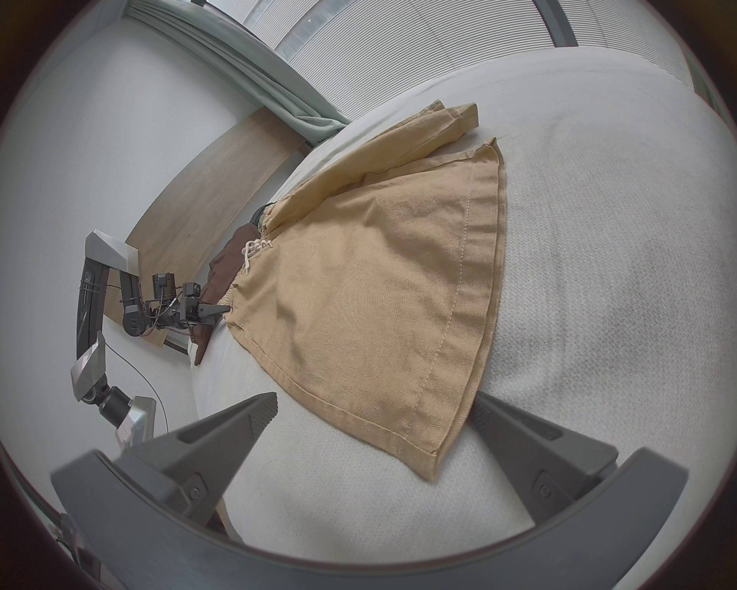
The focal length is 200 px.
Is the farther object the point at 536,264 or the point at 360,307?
the point at 360,307

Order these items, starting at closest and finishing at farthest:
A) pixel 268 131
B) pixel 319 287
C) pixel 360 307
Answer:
1. pixel 360 307
2. pixel 319 287
3. pixel 268 131

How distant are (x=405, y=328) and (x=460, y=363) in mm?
39

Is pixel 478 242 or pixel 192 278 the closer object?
pixel 478 242

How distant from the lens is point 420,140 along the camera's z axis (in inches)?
6.71

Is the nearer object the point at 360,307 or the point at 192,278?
the point at 360,307

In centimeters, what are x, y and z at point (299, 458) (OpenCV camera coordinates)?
(-4.5, 11.0, 10.8)

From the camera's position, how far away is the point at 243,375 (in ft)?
0.70

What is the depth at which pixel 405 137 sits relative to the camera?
175 mm

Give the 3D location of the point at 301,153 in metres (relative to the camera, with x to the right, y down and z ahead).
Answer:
(-0.434, -0.946, 1.122)

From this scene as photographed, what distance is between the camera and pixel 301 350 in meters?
0.16

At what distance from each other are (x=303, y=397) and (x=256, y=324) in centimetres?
15.2

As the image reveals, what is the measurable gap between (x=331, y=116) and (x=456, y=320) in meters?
1.38

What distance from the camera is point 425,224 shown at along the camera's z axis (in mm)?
138

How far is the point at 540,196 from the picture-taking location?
92mm

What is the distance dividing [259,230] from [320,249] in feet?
1.32

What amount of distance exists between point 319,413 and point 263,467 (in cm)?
8.5

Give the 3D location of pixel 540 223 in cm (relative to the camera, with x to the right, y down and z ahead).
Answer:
(9.9, -4.1, 8.7)

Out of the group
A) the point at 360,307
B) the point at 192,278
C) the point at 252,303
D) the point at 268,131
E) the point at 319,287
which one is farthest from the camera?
the point at 268,131

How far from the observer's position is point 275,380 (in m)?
0.17

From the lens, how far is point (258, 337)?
8.75 inches

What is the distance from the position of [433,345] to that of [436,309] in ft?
0.07

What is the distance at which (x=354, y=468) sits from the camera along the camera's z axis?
86 millimetres
